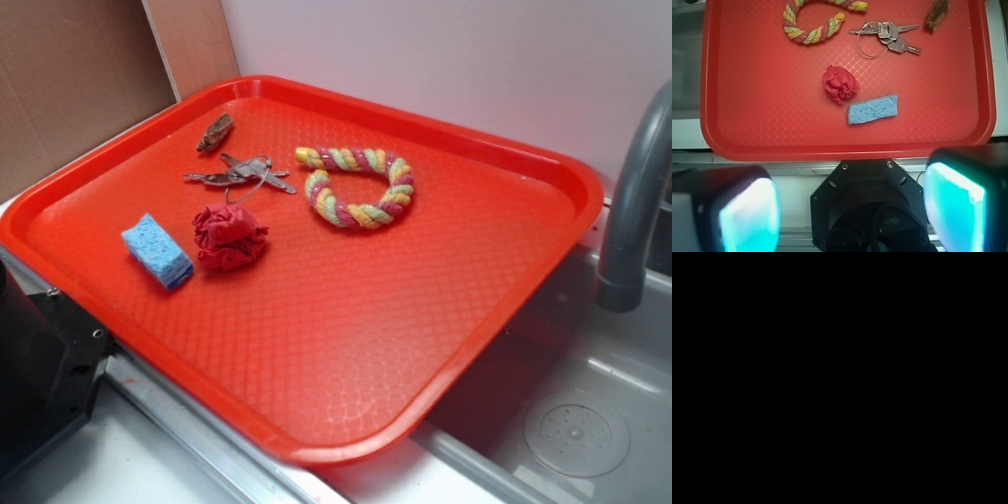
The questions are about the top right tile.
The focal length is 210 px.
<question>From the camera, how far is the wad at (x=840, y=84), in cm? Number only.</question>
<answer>24.9</answer>
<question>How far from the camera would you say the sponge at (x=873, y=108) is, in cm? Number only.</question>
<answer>26.7</answer>
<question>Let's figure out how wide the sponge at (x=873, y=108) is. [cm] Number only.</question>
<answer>2.7</answer>
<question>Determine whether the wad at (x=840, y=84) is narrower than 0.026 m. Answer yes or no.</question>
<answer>No</answer>
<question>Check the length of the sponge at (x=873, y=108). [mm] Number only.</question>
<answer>68</answer>
